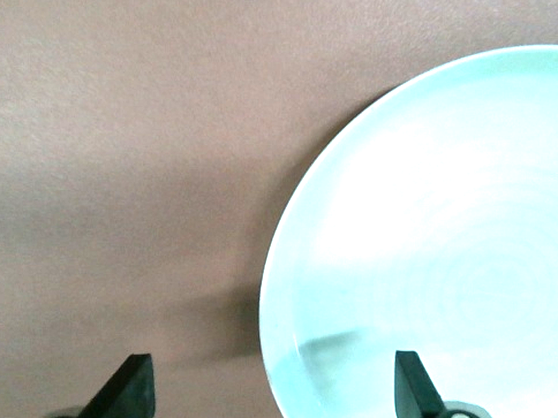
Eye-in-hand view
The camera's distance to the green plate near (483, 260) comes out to 0.17 meters.
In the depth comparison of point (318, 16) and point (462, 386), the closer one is point (318, 16).
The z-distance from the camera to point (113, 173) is 0.16 meters.
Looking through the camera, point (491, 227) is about 0.16 meters away.
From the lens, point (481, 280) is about 0.17 meters away.
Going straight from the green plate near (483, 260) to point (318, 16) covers 0.11 meters.
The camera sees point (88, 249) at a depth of 0.17 meters.
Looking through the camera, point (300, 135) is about 0.16 meters away.
